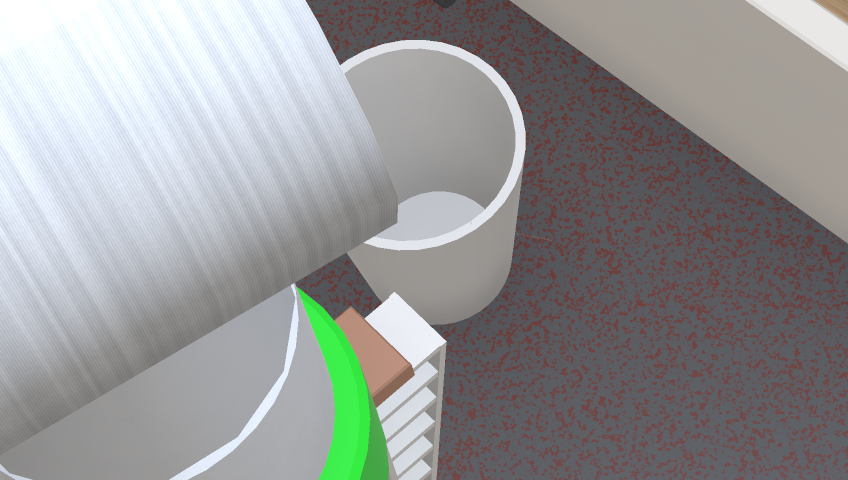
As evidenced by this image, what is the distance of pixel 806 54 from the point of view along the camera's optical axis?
84.8cm

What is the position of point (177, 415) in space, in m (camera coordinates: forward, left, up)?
(0.525, 0.044, -0.031)

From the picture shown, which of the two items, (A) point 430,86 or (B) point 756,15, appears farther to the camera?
(A) point 430,86

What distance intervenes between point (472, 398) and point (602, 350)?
4.5 centimetres

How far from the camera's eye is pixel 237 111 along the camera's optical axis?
461mm

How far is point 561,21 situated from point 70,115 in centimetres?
52.8

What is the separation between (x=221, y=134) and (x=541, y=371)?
0.50m

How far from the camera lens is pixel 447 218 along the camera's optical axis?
3.185ft

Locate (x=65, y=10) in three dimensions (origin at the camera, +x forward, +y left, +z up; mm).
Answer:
(456, 55, 35)

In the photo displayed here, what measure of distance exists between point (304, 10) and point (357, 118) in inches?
0.79

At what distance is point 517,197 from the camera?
90.1cm

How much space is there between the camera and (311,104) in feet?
1.52

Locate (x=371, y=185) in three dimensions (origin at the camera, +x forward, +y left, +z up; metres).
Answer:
(0.480, 0.009, 0.009)

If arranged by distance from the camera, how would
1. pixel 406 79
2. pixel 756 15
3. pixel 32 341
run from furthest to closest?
pixel 406 79
pixel 756 15
pixel 32 341

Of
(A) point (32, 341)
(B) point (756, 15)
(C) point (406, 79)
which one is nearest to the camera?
(A) point (32, 341)

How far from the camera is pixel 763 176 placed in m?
0.95

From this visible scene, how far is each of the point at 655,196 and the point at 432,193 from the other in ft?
0.24

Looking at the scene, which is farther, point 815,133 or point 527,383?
point 527,383

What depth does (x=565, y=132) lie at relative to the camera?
38.70 inches

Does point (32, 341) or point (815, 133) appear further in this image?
point (815, 133)

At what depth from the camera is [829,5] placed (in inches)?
38.48

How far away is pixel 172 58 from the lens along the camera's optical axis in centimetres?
45.7

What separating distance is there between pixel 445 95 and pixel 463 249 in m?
0.06
